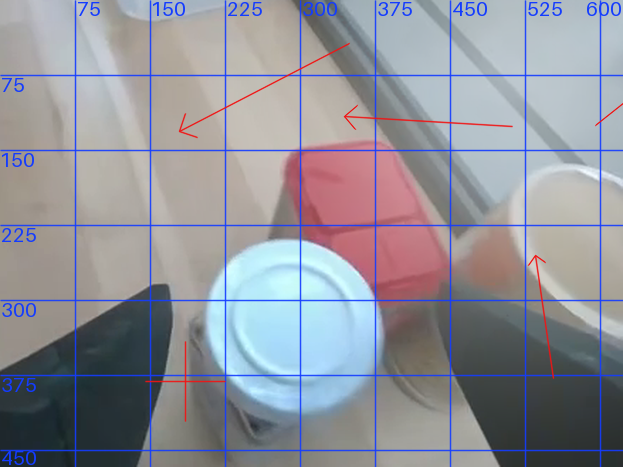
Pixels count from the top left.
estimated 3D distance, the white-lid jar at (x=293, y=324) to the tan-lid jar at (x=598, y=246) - 95 millimetres.
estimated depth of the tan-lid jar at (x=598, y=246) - 133 millimetres.
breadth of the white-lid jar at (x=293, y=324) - 44 millimetres.
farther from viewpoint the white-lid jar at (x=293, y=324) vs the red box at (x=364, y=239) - The red box.
